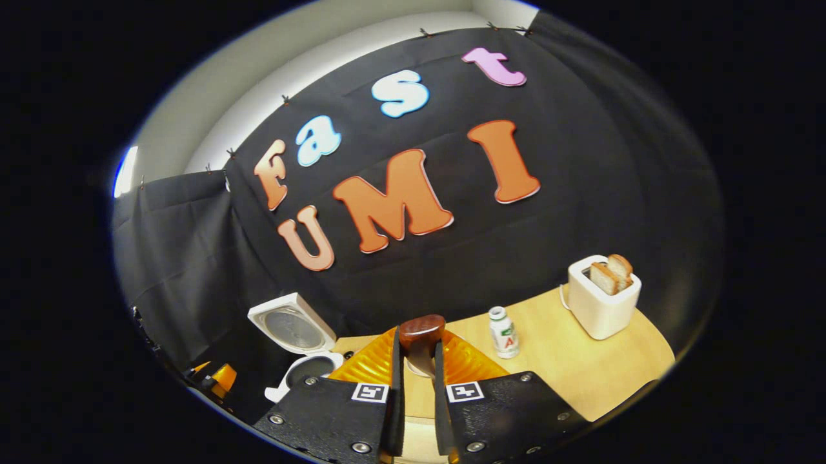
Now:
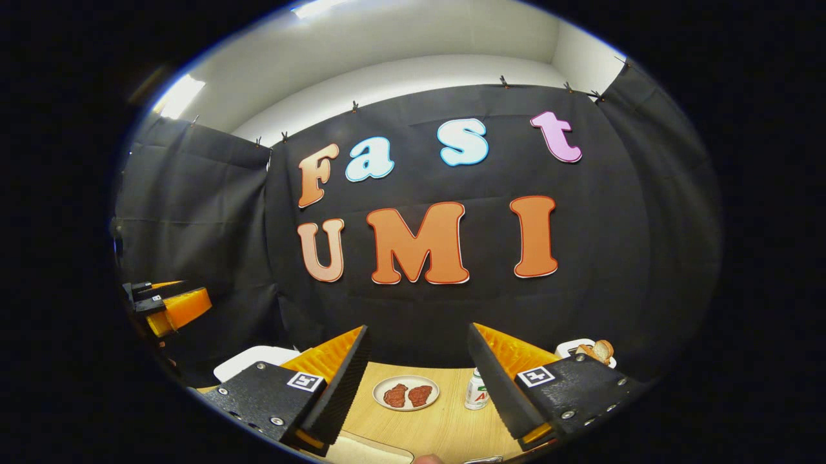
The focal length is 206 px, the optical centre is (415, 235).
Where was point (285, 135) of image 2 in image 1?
[231, 152]
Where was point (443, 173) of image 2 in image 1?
[391, 126]
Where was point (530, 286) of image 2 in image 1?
[519, 210]
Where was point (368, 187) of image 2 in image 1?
[324, 166]
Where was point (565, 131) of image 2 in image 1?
[501, 61]
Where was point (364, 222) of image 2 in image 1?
[333, 199]
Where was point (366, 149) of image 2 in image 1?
[310, 132]
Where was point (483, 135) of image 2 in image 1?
[418, 82]
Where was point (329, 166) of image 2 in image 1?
[281, 161]
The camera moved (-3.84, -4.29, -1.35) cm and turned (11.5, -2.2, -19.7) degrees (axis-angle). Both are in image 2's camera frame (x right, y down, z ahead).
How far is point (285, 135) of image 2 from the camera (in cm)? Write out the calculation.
Match in image 1: (231, 152)
Lens distortion: too large to triangulate
Depth ≈ 94.6 cm
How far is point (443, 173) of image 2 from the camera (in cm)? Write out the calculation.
Match in image 1: (391, 126)
Lens distortion: too large to triangulate
Depth ≈ 70.8 cm
